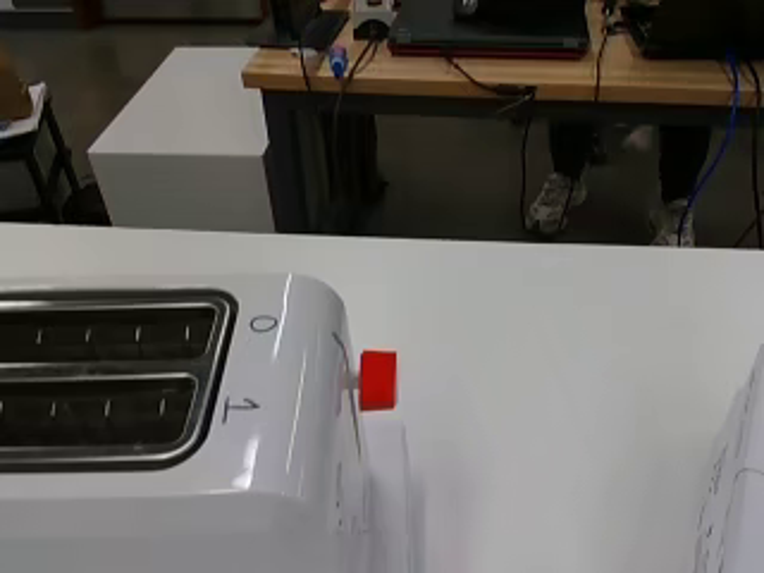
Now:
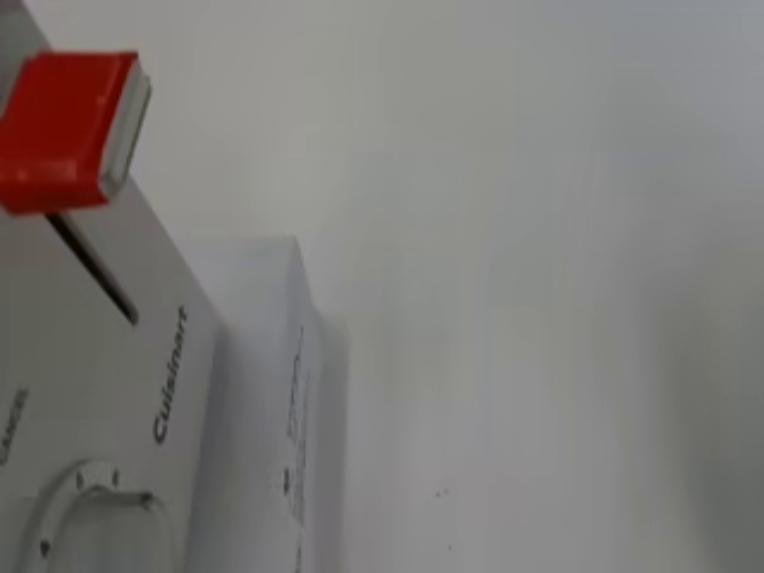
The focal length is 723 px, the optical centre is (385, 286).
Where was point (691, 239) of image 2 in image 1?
[644, 461]
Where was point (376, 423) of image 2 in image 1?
[464, 547]
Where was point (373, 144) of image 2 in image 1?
[461, 383]
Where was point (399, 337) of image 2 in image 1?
[477, 500]
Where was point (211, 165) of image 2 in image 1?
hidden
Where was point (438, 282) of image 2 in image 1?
[499, 471]
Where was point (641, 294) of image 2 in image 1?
[614, 490]
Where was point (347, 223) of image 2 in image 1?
[446, 430]
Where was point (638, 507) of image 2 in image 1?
out of view
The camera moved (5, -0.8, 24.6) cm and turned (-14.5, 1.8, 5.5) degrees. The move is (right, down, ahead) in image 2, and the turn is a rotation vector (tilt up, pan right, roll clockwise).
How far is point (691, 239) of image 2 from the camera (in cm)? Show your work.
Match in image 1: (644, 461)
Lens distortion: small
Corrected for the turn = (644, 461) rotated by (14.5, -1.8, -5.5) degrees = (619, 251)
Disparity in x = 619 - 691 = -72 px
Pixels from centre = 619 - 385 = 234 px
Depth = (focal length * move right - pixels from centre * move ahead) / disparity = (723 * 5 - 234 * 24.6) / (-72) = (3615 - 5756.4) / (-72) = -2141.4 / (-72) = 29.7 cm
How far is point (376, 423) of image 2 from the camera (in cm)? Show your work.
Match in image 1: (464, 547)
Lens distortion: small
Corrected for the turn = (464, 547) rotated by (14.5, -1.8, -5.5) degrees = (452, 346)
Disparity in y = 346 - 423 = -77 px
Pixels from centre = 346 - 286 = 60 px
Depth = (focal length * move down - pixels from centre * move ahead) / disparity = (723 * (-0.8) - 60 * 24.6) / (-77) = (-578.4 - 1476) / (-77) = -2054.4 / (-77) = 26.7 cm
